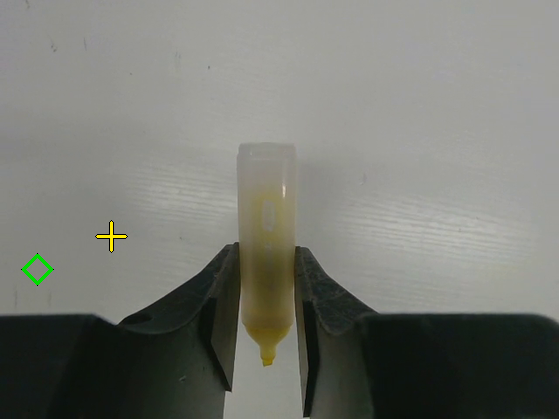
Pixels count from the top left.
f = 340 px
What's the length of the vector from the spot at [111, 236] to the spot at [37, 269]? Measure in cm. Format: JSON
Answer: {"answer_cm": 5.2}
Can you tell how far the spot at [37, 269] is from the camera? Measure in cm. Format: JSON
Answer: {"answer_cm": 21.4}
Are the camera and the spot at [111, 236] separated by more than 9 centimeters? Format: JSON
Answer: {"answer": true}
